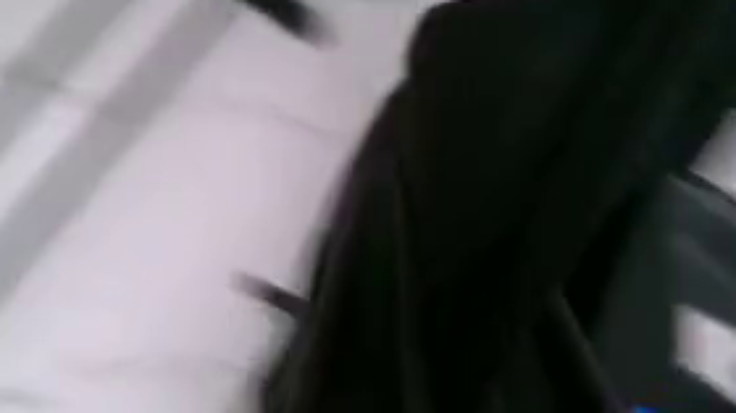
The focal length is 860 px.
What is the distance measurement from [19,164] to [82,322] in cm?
23.5

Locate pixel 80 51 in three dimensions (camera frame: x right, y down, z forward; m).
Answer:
(-0.391, -0.212, 1.143)

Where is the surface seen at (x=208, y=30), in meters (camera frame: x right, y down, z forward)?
(-0.213, -0.238, 1.136)

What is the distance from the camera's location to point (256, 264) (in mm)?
1038

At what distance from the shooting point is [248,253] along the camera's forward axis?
1.04 m

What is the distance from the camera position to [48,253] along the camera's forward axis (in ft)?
3.48

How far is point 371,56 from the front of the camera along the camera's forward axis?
1109 mm

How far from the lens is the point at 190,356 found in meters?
1.01

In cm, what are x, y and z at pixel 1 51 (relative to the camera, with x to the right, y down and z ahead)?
(-50.6, -21.5, 115.4)

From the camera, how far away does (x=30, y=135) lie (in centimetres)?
111.2

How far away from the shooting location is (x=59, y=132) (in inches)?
43.70

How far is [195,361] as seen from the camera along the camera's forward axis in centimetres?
100.8

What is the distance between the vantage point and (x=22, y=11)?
1.17m
